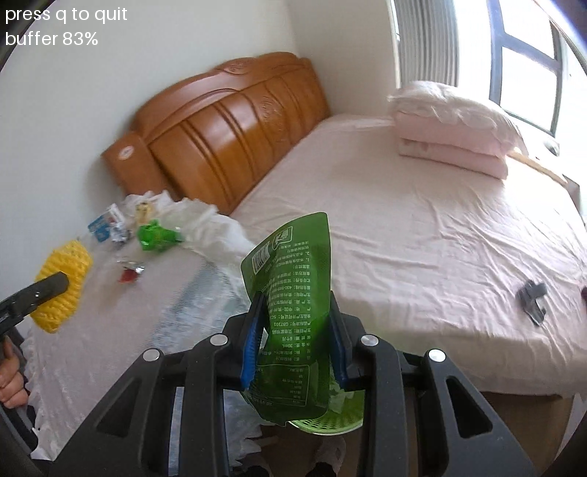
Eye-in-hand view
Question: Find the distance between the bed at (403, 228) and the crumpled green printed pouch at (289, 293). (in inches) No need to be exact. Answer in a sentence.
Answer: Taking depth into account, the bed at (403, 228) and the crumpled green printed pouch at (289, 293) are 28in apart.

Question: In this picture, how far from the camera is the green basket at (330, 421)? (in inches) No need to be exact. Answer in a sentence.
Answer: From the viewpoint of this photo, the green basket at (330, 421) is 17in away.

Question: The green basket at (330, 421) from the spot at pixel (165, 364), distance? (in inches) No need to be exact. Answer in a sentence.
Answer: The estimated distance from the spot at pixel (165, 364) to the green basket at (330, 421) is 23in.

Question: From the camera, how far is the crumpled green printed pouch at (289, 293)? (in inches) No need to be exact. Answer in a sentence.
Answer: Along the camera's viewing axis, the crumpled green printed pouch at (289, 293) is 4in out.

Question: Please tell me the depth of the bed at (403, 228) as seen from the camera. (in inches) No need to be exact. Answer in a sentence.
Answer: Looking through the camera, the bed at (403, 228) is about 27in away.

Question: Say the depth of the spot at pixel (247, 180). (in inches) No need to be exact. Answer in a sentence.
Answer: From the look of it, the spot at pixel (247, 180) is 38in from the camera.

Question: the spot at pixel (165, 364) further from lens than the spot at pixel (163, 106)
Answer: no

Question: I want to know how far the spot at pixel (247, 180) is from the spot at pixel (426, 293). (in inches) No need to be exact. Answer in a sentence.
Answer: The Euclidean distance from the spot at pixel (247, 180) to the spot at pixel (426, 293) measures 32in.

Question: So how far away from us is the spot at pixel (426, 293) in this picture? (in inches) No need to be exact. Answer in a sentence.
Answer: Measured from the camera, the spot at pixel (426, 293) is 21in away.

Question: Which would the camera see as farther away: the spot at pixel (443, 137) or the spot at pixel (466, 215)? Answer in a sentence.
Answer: When the spot at pixel (443, 137) and the spot at pixel (466, 215) are compared by camera distance, the farther is the spot at pixel (443, 137).

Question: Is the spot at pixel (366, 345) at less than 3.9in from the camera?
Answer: yes

